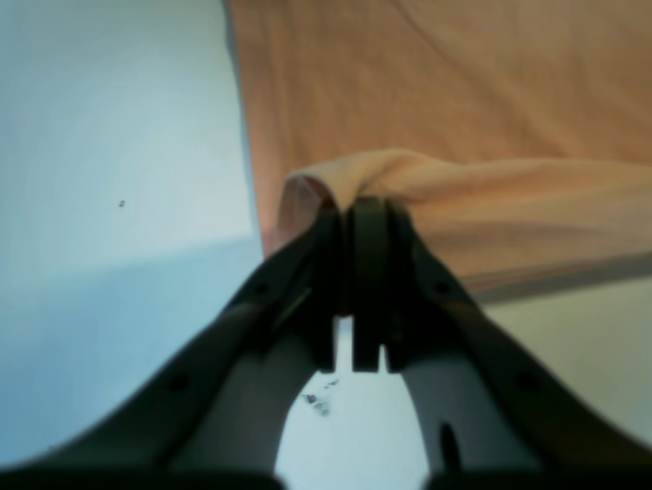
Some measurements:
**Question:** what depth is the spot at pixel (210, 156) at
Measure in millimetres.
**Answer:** 188 mm

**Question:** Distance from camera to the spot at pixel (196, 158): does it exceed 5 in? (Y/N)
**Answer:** Y

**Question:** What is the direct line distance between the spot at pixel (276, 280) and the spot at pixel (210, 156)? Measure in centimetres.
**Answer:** 11.8 cm

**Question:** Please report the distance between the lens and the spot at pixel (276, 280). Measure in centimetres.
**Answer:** 8.8 cm

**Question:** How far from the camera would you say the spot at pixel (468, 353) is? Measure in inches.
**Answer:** 2.6 in

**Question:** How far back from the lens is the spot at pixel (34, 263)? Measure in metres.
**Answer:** 0.171 m

